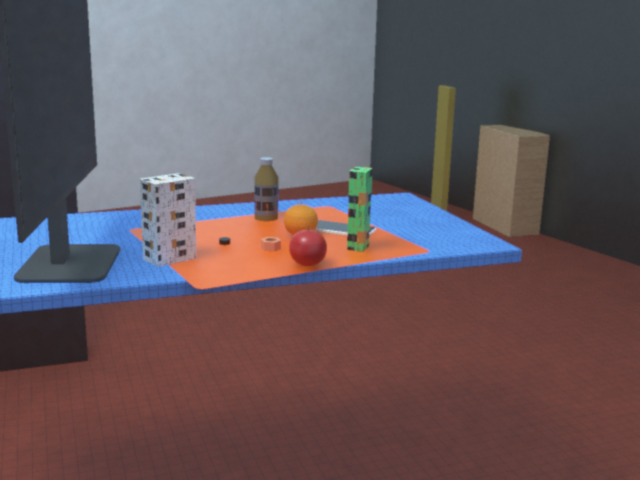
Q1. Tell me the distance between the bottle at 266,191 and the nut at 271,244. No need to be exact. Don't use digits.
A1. Twenty-five centimetres.

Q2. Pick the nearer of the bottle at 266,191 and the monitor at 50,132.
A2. The monitor.

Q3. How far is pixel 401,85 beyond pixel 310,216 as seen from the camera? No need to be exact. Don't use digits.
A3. Three hundred eighty-two centimetres.

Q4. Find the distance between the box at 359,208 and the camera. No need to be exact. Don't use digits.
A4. One hundred sixty-six centimetres.

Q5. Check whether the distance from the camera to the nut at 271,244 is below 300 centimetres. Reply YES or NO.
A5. YES.

